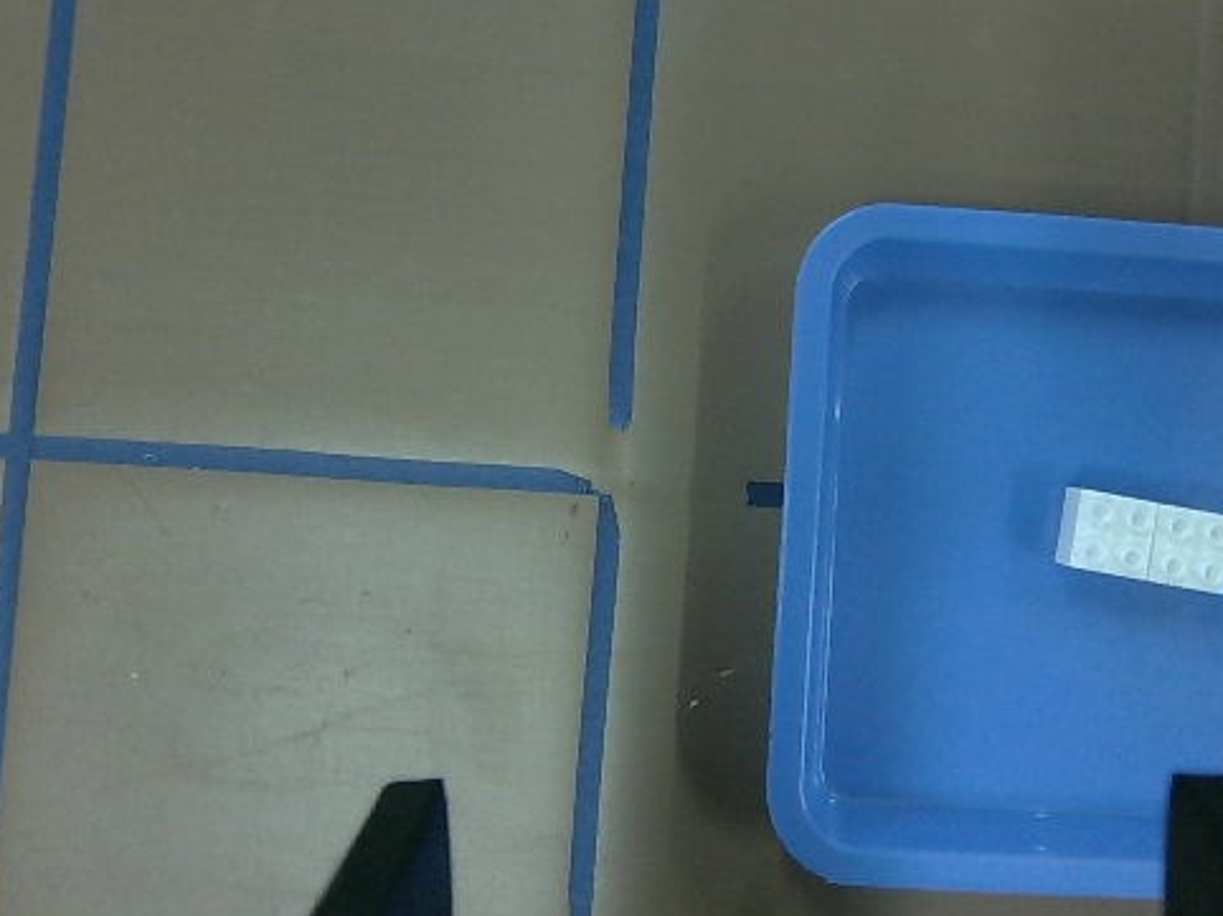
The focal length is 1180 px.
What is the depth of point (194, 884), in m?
0.473
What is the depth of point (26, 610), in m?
0.476
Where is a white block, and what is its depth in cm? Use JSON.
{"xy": [1112, 534], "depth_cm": 47.8}
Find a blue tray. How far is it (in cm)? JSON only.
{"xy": [988, 706], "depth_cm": 49.0}
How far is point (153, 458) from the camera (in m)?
0.481
